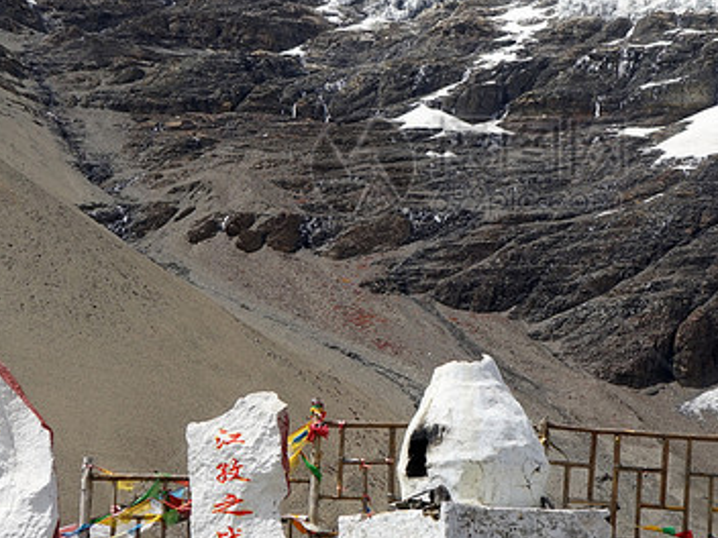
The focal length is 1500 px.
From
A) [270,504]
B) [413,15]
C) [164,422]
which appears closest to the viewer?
[270,504]

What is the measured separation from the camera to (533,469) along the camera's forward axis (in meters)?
13.0

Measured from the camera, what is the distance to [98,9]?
78.8m

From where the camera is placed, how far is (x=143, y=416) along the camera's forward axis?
3306 centimetres

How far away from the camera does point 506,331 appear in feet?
185

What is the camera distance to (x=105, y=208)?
6015 cm

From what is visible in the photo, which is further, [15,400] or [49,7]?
[49,7]

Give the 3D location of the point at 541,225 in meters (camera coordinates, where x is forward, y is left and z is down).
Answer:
(60.76, -7.44, -1.78)

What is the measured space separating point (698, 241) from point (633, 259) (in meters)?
2.66

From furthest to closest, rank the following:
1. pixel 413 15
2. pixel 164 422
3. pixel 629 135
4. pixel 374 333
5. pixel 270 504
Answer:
pixel 413 15, pixel 629 135, pixel 374 333, pixel 164 422, pixel 270 504

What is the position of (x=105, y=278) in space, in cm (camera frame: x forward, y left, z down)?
(3877, 643, 21)

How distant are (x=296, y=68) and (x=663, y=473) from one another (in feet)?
192

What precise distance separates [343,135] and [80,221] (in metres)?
26.5

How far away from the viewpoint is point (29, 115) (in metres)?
65.2

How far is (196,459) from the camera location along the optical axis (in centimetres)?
864

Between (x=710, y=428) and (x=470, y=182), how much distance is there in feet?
58.4

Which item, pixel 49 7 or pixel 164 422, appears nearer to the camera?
pixel 164 422

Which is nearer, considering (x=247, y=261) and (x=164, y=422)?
(x=164, y=422)

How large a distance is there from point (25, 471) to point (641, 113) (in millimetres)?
59169

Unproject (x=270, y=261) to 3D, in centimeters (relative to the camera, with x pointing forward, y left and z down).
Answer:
(5862, 341, -30)

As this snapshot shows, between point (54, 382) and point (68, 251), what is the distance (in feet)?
22.7

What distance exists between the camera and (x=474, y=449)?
12.9 m

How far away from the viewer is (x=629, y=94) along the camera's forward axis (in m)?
66.7
